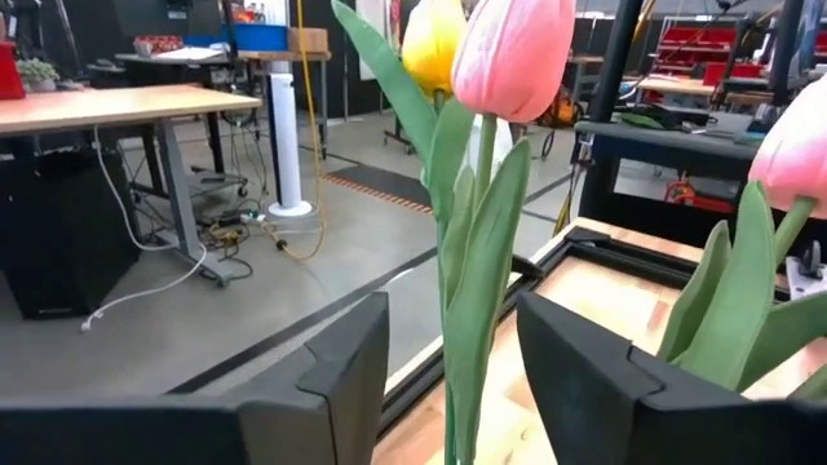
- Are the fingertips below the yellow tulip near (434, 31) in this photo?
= Yes.
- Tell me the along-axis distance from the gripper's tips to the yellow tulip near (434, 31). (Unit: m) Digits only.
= 0.089
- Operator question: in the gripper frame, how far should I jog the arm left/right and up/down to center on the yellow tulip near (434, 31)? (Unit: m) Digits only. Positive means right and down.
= (-0.003, -0.076)
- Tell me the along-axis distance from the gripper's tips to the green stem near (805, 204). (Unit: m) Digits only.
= 0.013
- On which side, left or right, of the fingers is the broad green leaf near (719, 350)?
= right
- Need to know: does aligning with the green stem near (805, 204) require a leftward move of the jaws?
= No.
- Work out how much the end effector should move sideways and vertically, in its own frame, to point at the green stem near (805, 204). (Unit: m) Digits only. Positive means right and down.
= (0.095, -0.025)
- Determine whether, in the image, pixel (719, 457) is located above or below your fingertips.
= Below.
